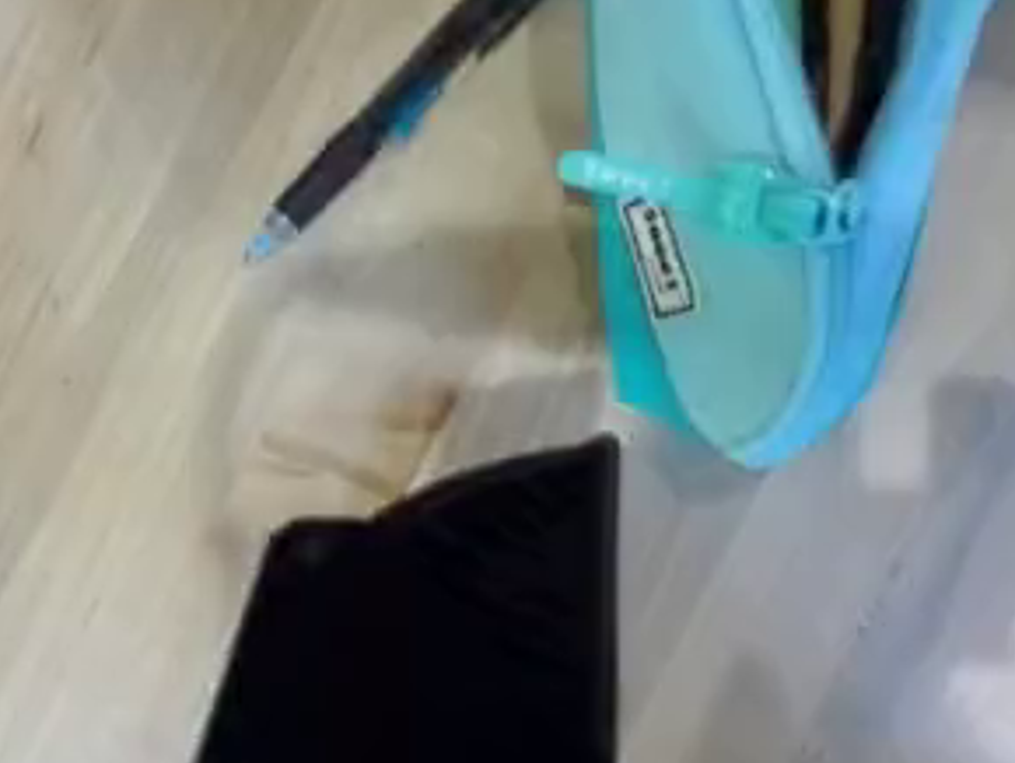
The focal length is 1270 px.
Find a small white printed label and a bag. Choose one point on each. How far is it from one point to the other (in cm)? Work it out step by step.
Small white printed label: pixel (670, 285), depth ~ 33.6 cm
Bag: pixel (754, 250), depth ~ 30.7 cm
Difference across the image ~ 2.0 cm
Depth difference = 33.6 - 30.7 = 2.9 cm
Distance = sqrt(difference across the image**2 + depth difference**2) = sqrt(2.0**2 + 2.9**2) = 3.5 cm
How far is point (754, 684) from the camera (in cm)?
37.9
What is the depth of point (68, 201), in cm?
37.6
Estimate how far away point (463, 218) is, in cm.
37.8
